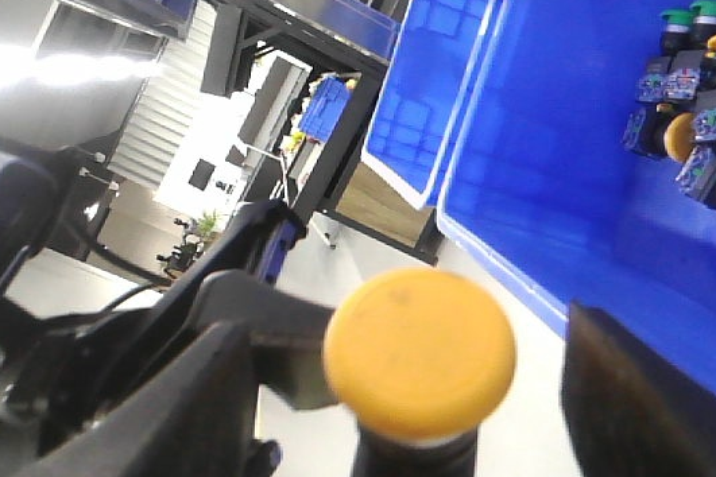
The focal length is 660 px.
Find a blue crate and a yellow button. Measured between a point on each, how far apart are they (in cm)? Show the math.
Blue crate: at (569, 217), depth ≈ 57.6 cm
Yellow button: at (420, 344), depth ≈ 13.0 cm
Difference across the image ≈ 14.7 cm
Depth difference = 57.6 − 13.0 = 44.6 cm
Straight-line distance = √(difference across the image² + depth difference²) = √(14.7² + 44.6²) = 47.0 cm
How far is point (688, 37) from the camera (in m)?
0.524
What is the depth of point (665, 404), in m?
0.081
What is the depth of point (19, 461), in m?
0.170
